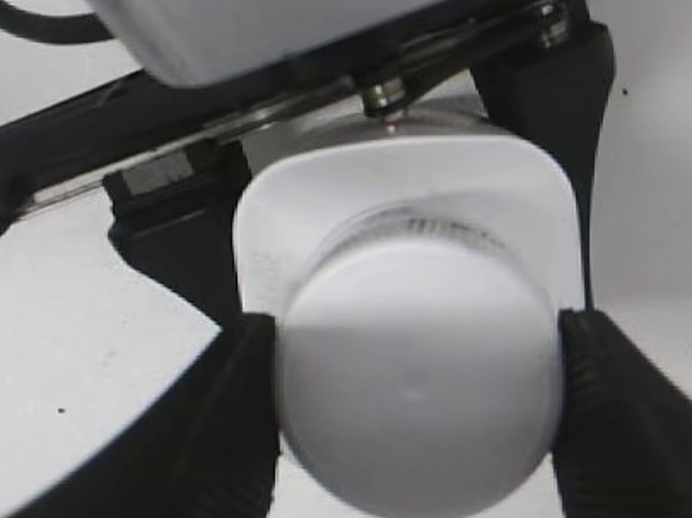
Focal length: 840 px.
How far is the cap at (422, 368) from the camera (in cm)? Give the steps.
Physical size ≈ 3.7 cm
Edges: (277, 368), (559, 368)
Apparent size = 559 - 277 = 282 px
Distance = focal length · physical size / apparent size = 840 · 3.7 / 282 = 11.0 cm
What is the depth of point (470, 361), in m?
0.11
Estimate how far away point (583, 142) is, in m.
0.17
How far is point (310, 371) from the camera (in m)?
0.11
